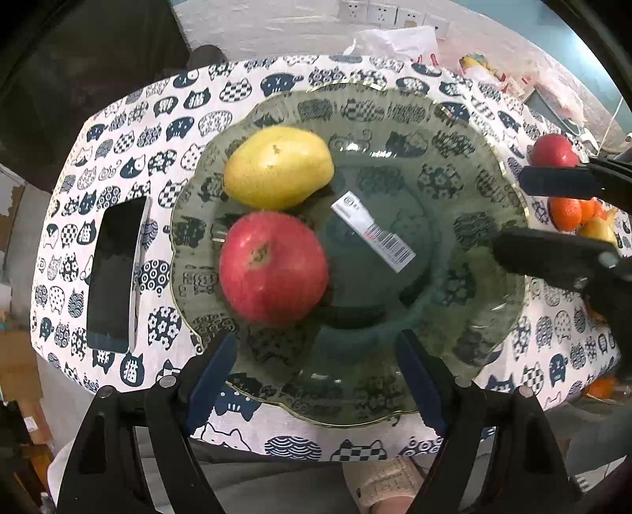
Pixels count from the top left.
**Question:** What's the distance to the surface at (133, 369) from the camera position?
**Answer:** 153 mm

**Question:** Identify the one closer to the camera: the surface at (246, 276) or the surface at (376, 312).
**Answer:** the surface at (246, 276)

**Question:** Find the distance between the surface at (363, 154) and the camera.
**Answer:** 201 mm

